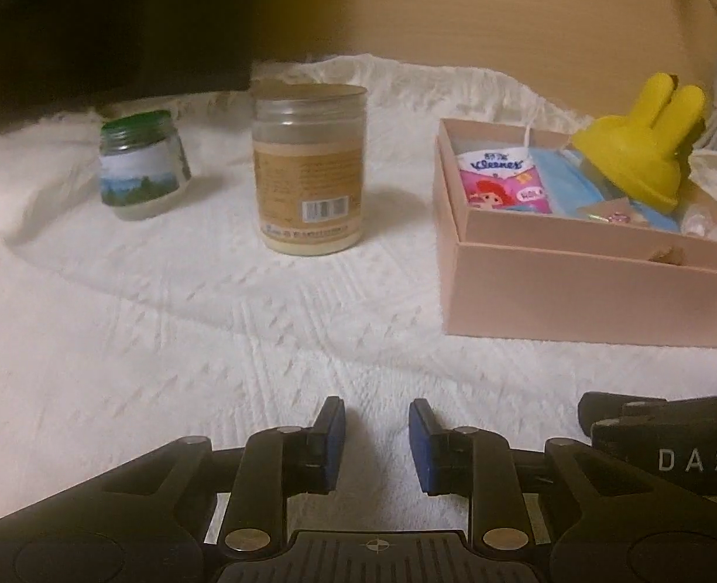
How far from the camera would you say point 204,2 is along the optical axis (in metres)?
0.334

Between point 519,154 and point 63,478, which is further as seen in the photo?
point 519,154

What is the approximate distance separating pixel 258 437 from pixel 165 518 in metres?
0.038

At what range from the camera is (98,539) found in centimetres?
5.1

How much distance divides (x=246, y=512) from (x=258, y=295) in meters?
0.174

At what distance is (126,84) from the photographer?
15.94 inches

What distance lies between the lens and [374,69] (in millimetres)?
393

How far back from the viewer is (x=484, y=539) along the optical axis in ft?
0.192

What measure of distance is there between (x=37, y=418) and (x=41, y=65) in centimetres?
54.5

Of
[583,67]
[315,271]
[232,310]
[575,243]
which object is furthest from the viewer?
[583,67]

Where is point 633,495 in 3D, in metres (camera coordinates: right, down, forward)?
(0.049, 0.036, 0.060)

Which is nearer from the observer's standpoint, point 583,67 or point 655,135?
point 655,135

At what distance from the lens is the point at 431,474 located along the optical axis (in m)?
0.100

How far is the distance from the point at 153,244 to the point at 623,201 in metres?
0.307

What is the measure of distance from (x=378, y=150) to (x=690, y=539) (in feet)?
1.313

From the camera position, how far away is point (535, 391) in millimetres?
175

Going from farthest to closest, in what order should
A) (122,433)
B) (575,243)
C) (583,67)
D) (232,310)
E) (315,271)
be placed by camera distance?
(583,67), (315,271), (232,310), (575,243), (122,433)

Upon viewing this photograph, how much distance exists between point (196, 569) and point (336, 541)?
2.2cm

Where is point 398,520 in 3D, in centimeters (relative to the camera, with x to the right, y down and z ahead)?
(1.2, 7.2, 12.5)

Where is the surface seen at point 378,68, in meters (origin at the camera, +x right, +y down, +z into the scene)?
(0.018, -0.219, 0.392)

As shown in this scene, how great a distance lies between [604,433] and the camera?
0.118 metres

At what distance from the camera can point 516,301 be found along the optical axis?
0.196 m

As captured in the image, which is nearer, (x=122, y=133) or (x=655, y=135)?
(x=655, y=135)
